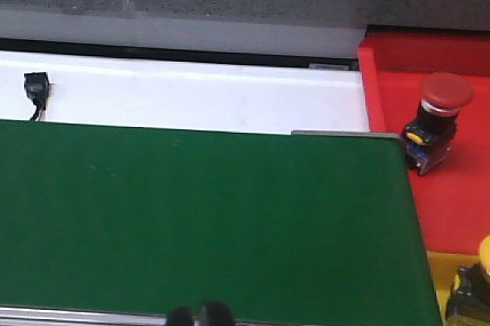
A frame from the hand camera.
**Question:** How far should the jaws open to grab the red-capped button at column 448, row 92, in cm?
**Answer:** It's about 3.6 cm across.

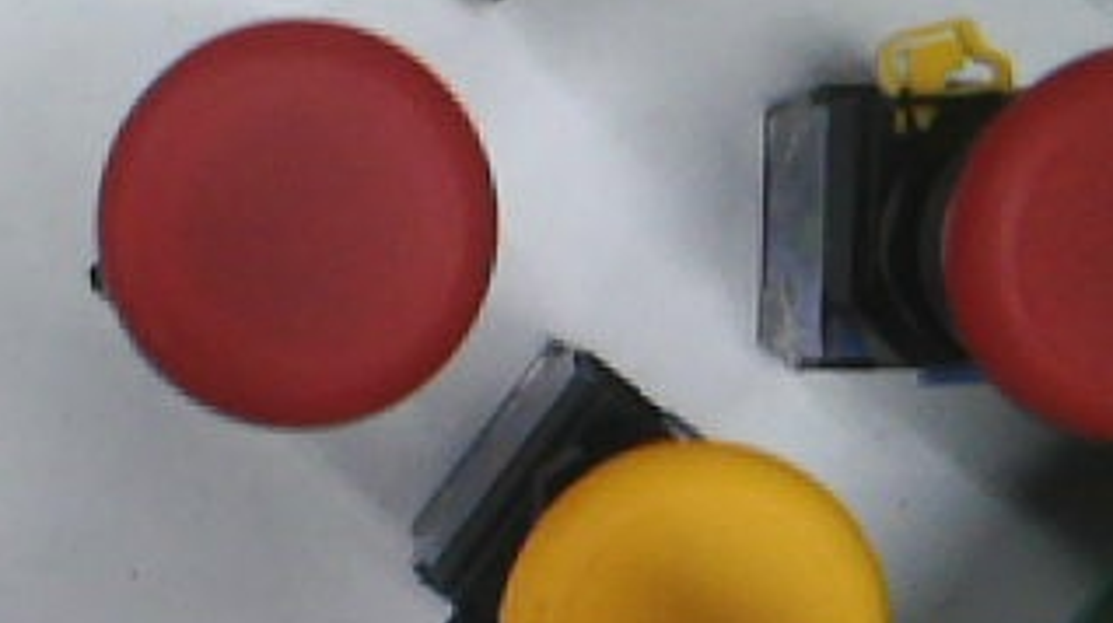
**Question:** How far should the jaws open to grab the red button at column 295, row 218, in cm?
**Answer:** It's about 3.8 cm across.

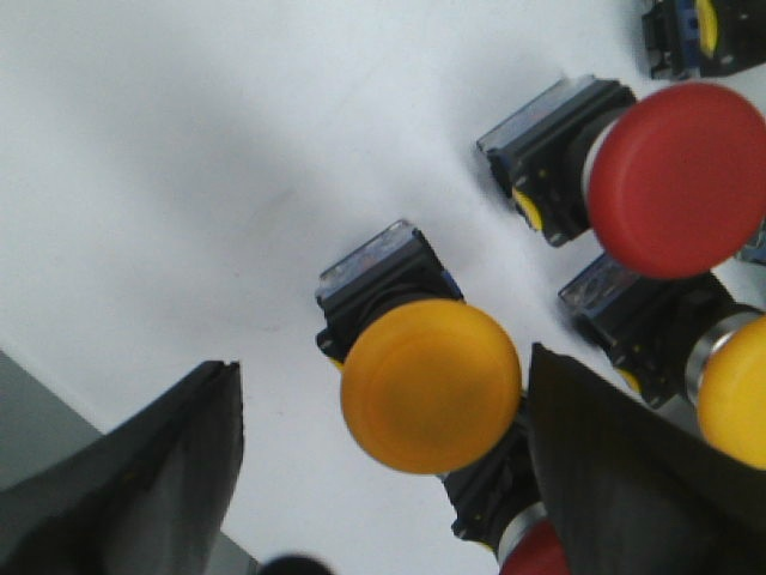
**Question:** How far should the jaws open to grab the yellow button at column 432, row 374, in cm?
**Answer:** It's about 3.8 cm across.

